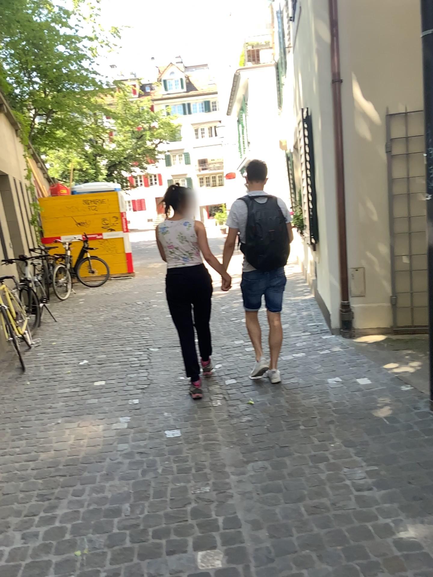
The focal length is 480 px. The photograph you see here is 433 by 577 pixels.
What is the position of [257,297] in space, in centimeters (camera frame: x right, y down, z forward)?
(31, 8, 377)

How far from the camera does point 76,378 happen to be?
4383 millimetres

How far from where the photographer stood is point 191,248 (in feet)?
12.4

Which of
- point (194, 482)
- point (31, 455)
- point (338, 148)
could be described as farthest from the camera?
point (338, 148)

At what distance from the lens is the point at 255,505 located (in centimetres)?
235

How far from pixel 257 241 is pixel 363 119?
6.43ft

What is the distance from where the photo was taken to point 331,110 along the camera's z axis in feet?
15.1

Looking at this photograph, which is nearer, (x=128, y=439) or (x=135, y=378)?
(x=128, y=439)

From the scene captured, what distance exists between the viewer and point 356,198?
4.72m

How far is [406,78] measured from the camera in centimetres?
442

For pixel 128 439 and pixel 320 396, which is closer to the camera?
pixel 128 439

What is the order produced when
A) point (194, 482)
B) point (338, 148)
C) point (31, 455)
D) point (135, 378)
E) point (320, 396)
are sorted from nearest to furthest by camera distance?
point (194, 482) < point (31, 455) < point (320, 396) < point (135, 378) < point (338, 148)

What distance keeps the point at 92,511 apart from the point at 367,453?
151 centimetres

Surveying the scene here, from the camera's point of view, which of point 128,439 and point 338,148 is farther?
point 338,148

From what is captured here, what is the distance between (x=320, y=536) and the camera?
82.2 inches

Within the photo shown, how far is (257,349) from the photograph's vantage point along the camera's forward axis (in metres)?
3.99

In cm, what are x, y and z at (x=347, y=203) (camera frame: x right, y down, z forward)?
(127, -82, 474)

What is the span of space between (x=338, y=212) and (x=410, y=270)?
0.91 metres

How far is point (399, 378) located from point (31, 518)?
2.72 meters

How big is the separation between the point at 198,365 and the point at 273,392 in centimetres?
66

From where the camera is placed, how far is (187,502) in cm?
240

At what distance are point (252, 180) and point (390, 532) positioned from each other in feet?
7.97

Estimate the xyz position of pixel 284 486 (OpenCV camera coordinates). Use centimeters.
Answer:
(34, 103, 248)
